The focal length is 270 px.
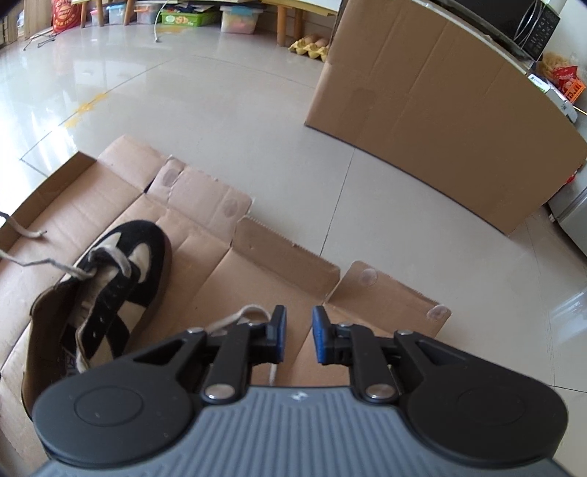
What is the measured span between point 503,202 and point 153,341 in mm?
674

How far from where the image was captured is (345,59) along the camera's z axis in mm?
387

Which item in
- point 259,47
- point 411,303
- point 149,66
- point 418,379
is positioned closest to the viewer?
point 418,379

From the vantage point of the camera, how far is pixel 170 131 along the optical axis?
41.9 centimetres

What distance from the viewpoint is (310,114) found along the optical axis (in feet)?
1.648

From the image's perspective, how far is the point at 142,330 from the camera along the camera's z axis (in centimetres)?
23.8

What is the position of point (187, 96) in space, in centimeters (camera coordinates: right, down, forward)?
(-25.2, -32.6, 49.6)

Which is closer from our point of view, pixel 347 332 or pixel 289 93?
pixel 347 332

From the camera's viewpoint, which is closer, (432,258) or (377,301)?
(377,301)

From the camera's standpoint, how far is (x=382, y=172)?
1.672 feet

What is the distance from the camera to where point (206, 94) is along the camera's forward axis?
20.31 inches

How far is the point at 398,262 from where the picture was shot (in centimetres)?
39.1

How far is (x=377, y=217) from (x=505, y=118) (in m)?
0.315

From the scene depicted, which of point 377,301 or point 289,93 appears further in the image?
point 289,93

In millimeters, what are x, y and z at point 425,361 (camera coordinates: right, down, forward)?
(34, 33, 66)

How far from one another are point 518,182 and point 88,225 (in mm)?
757

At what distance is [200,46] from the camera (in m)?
0.712

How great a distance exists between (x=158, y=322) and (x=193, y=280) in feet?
0.206

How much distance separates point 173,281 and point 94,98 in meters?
0.539

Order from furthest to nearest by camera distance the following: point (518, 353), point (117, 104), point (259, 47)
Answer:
point (259, 47) > point (117, 104) > point (518, 353)

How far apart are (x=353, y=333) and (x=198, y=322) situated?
0.714ft

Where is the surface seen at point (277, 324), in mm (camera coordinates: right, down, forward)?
(-10, 32, 107)

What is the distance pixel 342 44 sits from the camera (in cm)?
36.5
